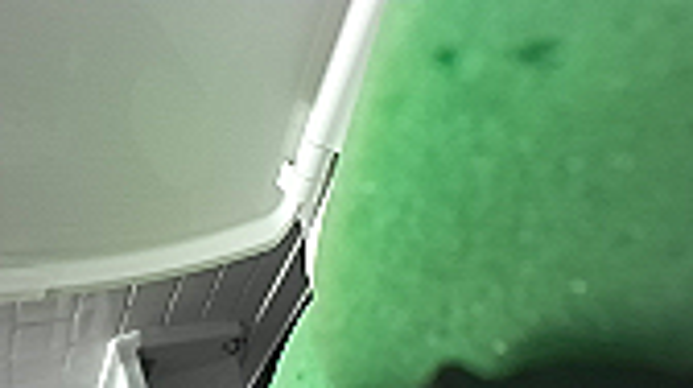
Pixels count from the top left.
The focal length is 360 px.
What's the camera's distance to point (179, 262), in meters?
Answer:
0.229 meters
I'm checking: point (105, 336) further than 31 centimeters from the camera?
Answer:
Yes
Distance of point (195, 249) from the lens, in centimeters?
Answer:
23.4 centimeters
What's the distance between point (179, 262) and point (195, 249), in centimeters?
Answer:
1.2 centimeters
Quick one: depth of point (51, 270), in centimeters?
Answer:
20.7 centimeters
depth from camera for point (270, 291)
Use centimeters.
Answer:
87.2 centimeters
